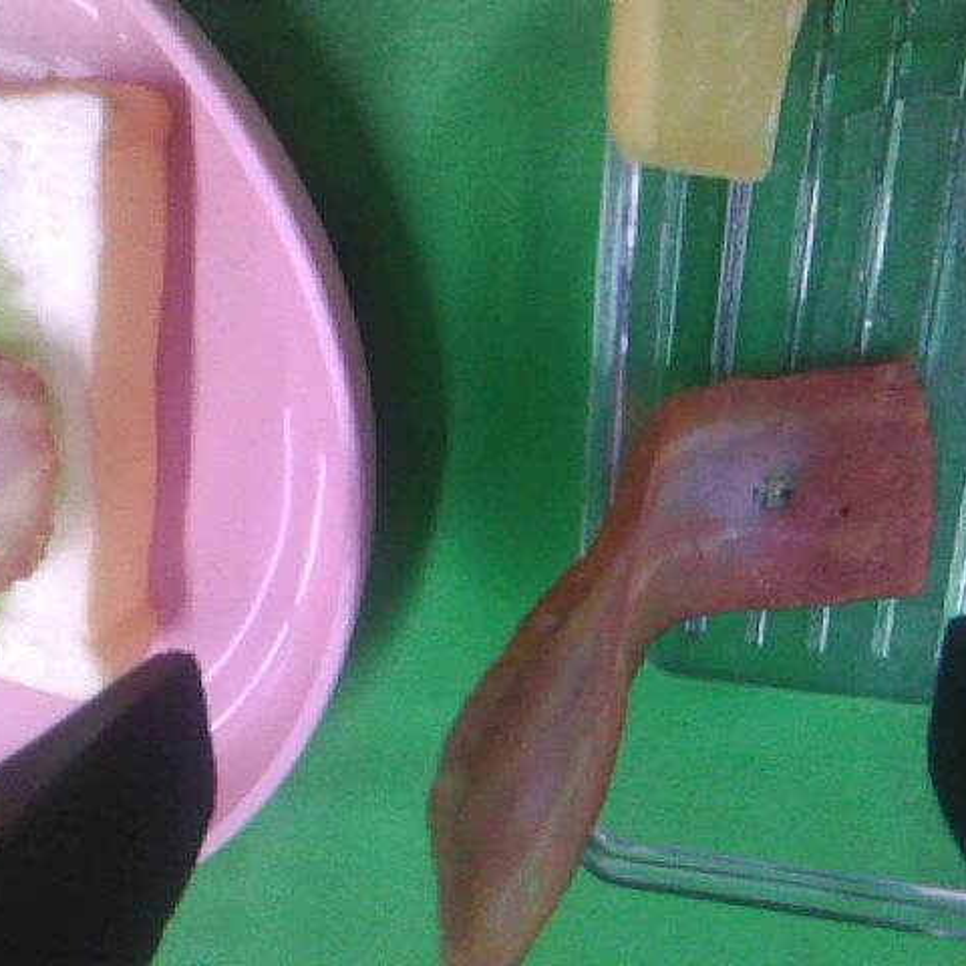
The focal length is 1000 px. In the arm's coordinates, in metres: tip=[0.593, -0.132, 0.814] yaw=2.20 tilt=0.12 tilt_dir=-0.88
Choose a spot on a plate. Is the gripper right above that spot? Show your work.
Plate: pixel (262, 538)
Where the gripper would land: (552, 706)
Gap right in the image ≈ -0.061 m
Gap up in the image ≈ -0.015 m (measured parallel to the ground, though from here the point appears above the landing spot)
Image right, in the arm's axes = (cos(yaw), sin(yaw)) = (cos(2.20), sin(2.20)) = (-0.589, 0.808)
Image up, in the arm's axes = (-sin(yaw), cos(yaw)) = (-0.808, -0.589)
Move = gap right × image right + gap up × image up = -0.061 × (-0.589, 0.808) + (-0.015) × (-0.808, -0.589) = (0.048, -0.040) m
New position = tip + move = (0.593, -0.132) + (0.048, -0.040) = (0.641, -0.172) m
Distance to move = √(0.048² + (-0.040)²) = 0.062 m
Lined up (within 0.02 m)? 0.062 ≥ 0.02, so no
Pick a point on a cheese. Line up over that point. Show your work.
Cheese: pixel (697, 69)
Where the gripper would land: (552, 706)
Gap right in the image ≈ 0.014 m
Gap up in the image ≈ 0.070 m
Image right, in the arm's axes = (cos(yaw), sin(yaw)) = (cos(2.20), sin(2.20)) = (-0.589, 0.808)
Image up, in the arm's axes = (-sin(yaw), cos(yaw)) = (-0.808, -0.589)
Move = gap right × image right + gap up × image up = 0.014 × (-0.589, 0.808) + 0.070 × (-0.808, -0.589) = (-0.065, -0.030) m
New position = tip + move = (0.593, -0.132) + (-0.065, -0.030) = (0.528, -0.162) m
Distance to move = √((-0.065)² + (-0.030)²) = 0.072 m
Lined up to begin with (within 0.02 m)? 0.072 ≥ 0.02, so no
